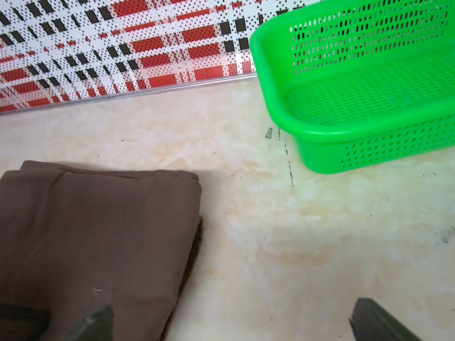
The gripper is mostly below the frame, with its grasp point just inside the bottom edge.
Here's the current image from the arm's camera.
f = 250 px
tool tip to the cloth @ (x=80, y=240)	278 millimetres.
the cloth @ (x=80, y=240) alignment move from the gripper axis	Left 186 millimetres; down 106 millimetres.
